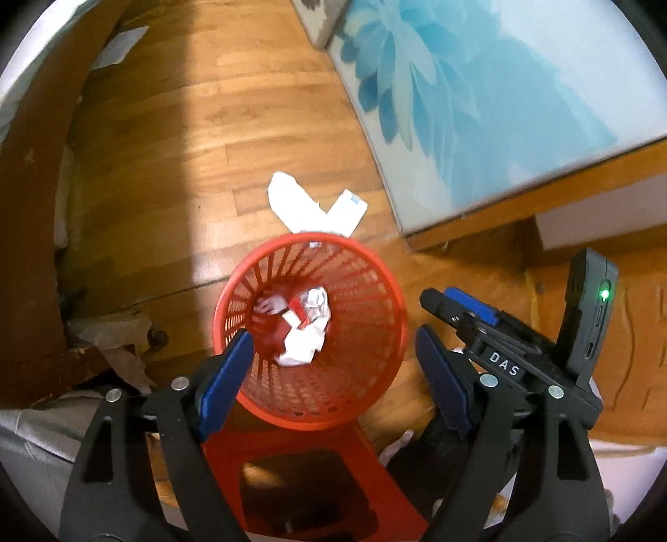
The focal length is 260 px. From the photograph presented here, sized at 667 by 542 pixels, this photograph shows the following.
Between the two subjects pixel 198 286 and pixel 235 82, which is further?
pixel 235 82

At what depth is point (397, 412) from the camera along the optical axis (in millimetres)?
627

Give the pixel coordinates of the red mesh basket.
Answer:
(375,308)

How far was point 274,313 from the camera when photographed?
1.800 ft

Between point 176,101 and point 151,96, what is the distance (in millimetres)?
105

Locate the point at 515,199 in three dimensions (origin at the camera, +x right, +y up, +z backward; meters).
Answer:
(0.313, 0.117, -0.353)

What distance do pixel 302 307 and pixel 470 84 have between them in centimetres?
57.0

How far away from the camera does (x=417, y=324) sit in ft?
2.21

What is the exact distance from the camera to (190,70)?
1.723 ft

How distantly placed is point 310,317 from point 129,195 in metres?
0.53

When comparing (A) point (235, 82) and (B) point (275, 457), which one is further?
(A) point (235, 82)

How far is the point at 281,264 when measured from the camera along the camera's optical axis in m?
0.43

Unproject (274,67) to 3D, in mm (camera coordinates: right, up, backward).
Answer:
(-188, 632, -618)

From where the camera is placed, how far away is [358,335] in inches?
19.26

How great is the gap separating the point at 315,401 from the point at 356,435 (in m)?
0.16

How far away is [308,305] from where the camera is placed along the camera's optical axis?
0.55m

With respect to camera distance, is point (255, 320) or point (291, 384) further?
point (255, 320)

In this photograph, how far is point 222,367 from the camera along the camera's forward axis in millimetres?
84
